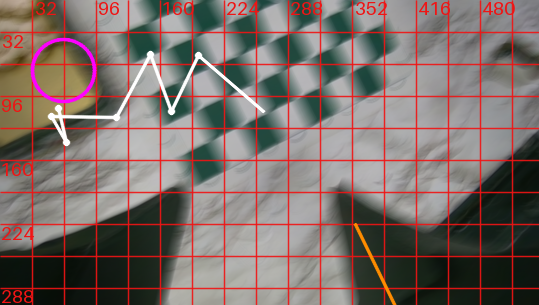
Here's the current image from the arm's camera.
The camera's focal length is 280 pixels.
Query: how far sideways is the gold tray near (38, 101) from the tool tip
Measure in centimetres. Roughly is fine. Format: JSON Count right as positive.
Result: {"right_cm": -23}
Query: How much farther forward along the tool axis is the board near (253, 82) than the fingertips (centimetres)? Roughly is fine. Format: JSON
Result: {"result_cm": 19}
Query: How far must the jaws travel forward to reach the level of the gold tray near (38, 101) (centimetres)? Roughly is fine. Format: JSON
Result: {"result_cm": 14}
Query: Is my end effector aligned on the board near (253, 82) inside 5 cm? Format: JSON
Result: {"result": false}
